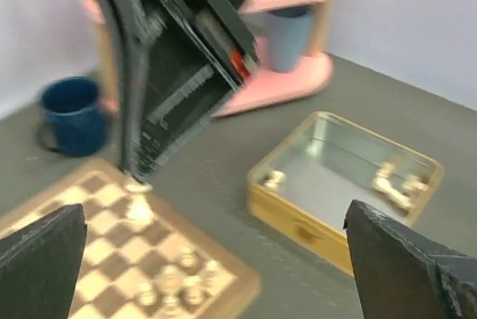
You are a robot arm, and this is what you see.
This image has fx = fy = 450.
How wide does the hand have to open to take the blue mug at (74, 115) in centimeters? Answer: About 8.9 centimetres.
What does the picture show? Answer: A gripper is over a table with a chessboard, some light-coloured chess pieces, an open box, a dark blue mug and a pink stand holding a cup.
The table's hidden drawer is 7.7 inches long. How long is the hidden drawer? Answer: The hidden drawer is 7.7 inches long.
How far is the blue mug at (74, 115) from where the picture was taken in centimeters? Answer: About 60.3 centimetres.
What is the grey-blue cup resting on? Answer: A pink shelf or stand
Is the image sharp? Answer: No, it's rather blurry
